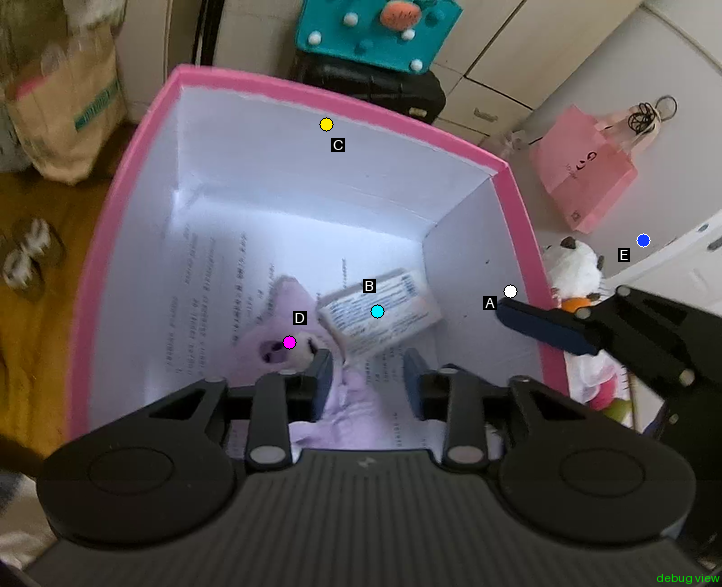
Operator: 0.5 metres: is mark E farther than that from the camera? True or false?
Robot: true
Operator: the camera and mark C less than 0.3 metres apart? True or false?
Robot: true
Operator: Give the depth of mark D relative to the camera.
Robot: 0.167 metres
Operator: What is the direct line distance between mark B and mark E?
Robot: 0.850 metres
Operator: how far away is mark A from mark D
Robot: 0.130 metres
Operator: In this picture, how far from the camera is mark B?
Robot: 0.216 metres
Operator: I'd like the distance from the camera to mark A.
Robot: 0.189 metres
